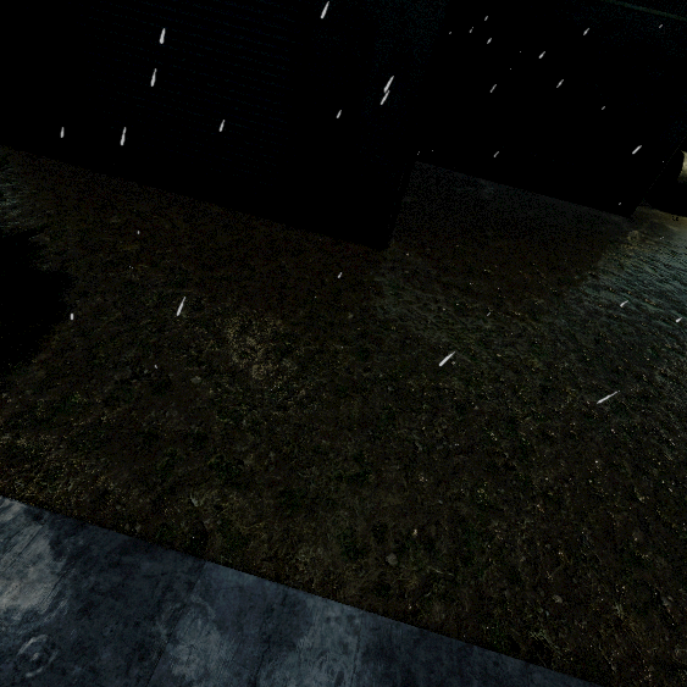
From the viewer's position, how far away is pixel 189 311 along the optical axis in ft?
17.8

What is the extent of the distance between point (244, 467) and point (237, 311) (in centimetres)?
255

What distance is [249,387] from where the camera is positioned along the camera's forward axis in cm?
456

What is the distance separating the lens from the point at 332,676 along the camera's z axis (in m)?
2.54

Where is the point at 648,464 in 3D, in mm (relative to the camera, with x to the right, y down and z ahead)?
(3814, 1522, 4802)

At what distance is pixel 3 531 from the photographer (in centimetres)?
285

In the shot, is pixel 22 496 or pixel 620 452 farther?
pixel 620 452

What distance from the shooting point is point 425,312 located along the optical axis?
21.5 feet

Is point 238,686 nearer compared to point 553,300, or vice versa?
point 238,686

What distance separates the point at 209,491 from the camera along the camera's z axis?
3517mm

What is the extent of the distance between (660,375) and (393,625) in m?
6.28

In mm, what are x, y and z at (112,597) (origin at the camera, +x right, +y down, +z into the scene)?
(-1601, 1768, 2663)

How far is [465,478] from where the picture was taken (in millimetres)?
4132

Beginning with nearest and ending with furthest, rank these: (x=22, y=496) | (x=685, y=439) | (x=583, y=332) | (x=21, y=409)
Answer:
(x=22, y=496)
(x=21, y=409)
(x=685, y=439)
(x=583, y=332)

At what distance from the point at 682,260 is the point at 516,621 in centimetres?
1268

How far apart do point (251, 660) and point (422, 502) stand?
198cm

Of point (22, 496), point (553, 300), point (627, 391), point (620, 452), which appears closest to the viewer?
point (22, 496)

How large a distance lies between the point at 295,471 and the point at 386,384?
1.73 metres

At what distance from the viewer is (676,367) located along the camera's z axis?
671cm

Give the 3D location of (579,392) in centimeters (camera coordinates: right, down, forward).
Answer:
(344, 73, 566)

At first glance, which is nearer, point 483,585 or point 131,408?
point 483,585

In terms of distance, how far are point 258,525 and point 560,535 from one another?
297 centimetres

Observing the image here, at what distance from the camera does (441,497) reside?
12.8ft
